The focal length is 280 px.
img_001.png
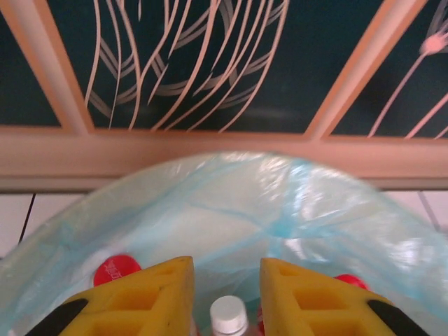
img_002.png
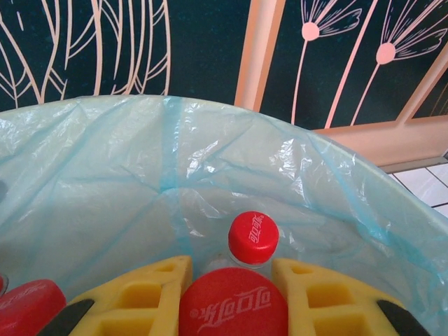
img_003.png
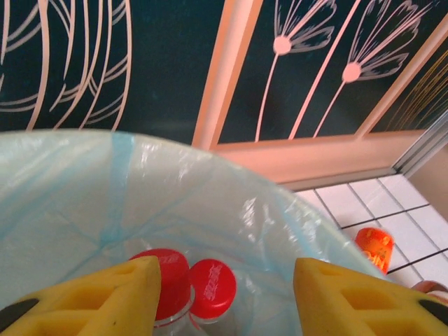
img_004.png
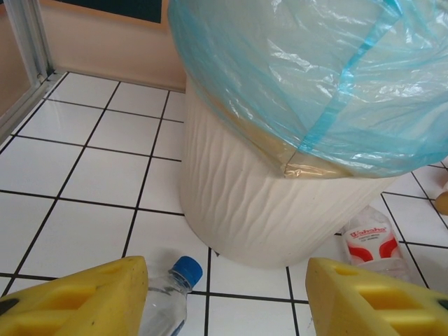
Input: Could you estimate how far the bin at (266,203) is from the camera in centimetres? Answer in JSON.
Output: {"estimate_cm": 23.5}
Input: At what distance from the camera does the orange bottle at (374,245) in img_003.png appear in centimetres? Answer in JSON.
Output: {"estimate_cm": 44.8}
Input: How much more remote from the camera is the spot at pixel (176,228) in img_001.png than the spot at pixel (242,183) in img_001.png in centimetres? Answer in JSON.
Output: {"estimate_cm": 2.6}
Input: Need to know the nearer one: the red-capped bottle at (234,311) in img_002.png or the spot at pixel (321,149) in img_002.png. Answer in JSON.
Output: {"estimate": "red-capped bottle at (234,311) in img_002.png"}
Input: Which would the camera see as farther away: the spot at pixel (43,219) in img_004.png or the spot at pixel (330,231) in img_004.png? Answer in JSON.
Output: {"estimate": "spot at pixel (43,219) in img_004.png"}
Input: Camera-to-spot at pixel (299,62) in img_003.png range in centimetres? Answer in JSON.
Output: {"estimate_cm": 37.2}
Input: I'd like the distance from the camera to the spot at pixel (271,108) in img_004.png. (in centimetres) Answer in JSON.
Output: {"estimate_cm": 16.3}
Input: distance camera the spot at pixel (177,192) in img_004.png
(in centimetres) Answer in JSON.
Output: {"estimate_cm": 39.5}
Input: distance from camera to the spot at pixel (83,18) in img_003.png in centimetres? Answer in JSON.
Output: {"estimate_cm": 24.6}
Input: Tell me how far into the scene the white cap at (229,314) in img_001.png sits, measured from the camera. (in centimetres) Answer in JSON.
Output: {"estimate_cm": 22.8}
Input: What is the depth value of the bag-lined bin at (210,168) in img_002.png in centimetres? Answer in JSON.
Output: {"estimate_cm": 17.3}
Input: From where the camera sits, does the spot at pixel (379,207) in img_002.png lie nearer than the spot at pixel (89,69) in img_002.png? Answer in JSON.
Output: {"estimate": true}
